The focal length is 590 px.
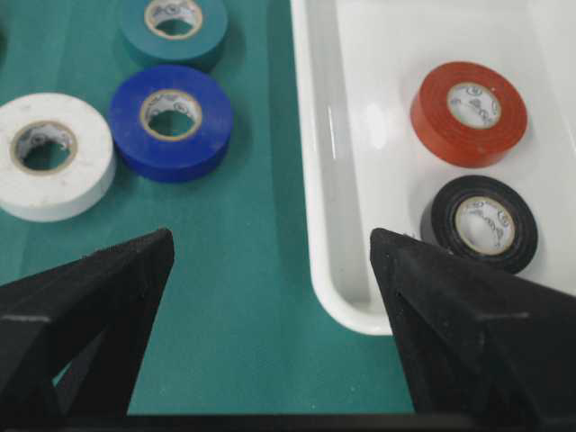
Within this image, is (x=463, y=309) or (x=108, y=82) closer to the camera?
(x=463, y=309)

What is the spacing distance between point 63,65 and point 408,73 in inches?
9.02

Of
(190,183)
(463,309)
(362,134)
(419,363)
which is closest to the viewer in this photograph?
(463,309)

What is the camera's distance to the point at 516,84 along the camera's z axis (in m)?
0.416

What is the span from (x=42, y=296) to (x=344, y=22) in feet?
1.191

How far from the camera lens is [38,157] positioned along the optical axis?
0.339 metres

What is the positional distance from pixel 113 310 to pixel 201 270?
0.210 meters

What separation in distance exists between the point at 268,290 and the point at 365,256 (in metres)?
0.062

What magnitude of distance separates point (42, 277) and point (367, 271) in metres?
0.247

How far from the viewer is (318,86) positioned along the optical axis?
36.0 centimetres

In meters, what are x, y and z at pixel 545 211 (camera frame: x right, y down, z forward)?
(0.166, -0.009, 0.372)

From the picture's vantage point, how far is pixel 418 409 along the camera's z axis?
120 mm

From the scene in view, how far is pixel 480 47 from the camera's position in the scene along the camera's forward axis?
426 millimetres

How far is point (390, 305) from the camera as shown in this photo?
5.45 inches

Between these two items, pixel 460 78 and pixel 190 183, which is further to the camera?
pixel 460 78

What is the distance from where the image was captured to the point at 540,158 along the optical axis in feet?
1.280

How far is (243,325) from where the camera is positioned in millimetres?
314

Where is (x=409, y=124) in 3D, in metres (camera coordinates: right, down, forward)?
(0.082, -0.067, 0.387)

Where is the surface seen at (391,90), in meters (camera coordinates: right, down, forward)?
(0.072, -0.092, 0.397)

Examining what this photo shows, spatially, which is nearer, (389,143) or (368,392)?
(368,392)

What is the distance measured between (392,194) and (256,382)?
0.142m

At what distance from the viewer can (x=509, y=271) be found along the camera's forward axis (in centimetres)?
32.8

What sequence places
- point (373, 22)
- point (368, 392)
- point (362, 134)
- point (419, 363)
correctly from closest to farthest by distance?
point (419, 363) → point (368, 392) → point (362, 134) → point (373, 22)
